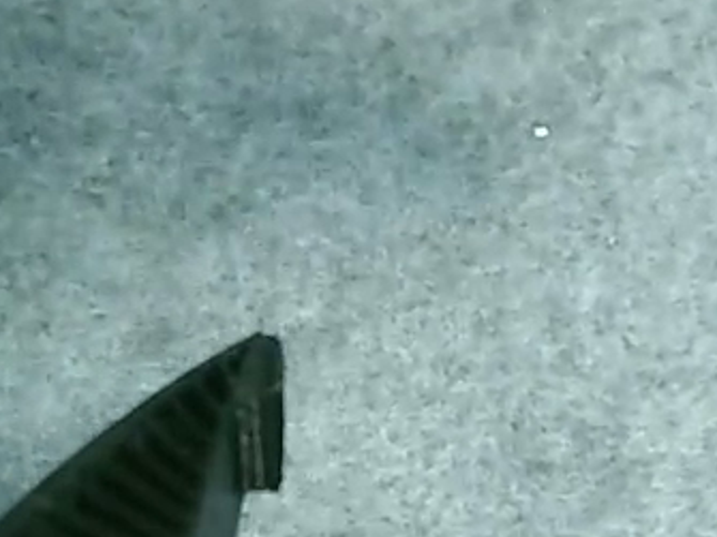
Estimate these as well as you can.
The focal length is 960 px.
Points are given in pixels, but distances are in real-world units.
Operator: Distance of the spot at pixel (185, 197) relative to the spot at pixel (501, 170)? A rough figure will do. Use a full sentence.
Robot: A straight line from the spot at pixel (501, 170) to the spot at pixel (185, 197) would be 0.05 m long.
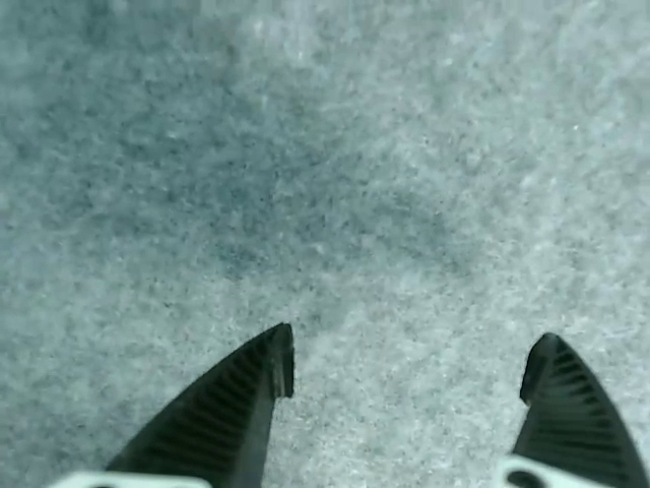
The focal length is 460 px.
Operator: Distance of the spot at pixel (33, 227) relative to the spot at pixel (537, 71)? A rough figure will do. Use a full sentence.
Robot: A straight line from the spot at pixel (537, 71) to the spot at pixel (33, 227) would be 0.16 m long.
